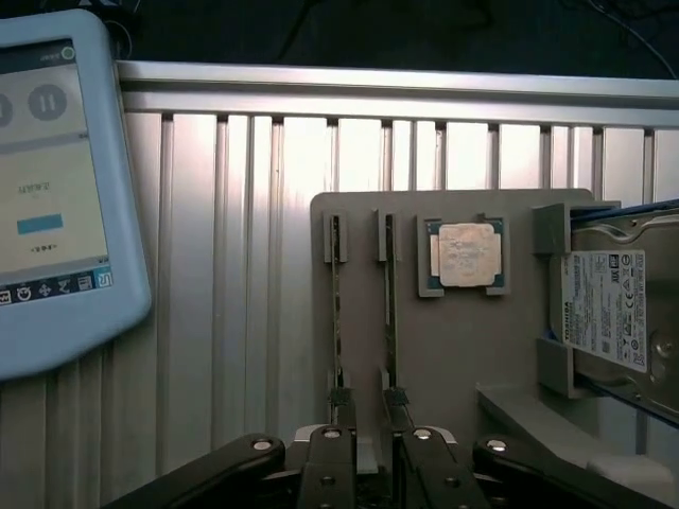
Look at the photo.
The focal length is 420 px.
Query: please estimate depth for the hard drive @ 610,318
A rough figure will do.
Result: 23 cm
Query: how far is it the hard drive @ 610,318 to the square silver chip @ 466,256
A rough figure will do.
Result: 9 cm
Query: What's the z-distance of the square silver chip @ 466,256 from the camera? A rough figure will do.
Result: 29 cm
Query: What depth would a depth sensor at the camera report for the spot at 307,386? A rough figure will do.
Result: 30 cm
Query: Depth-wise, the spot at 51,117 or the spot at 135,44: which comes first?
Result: The spot at 51,117
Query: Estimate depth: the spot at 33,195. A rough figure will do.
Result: 27 cm
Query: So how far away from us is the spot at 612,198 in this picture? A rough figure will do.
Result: 31 cm
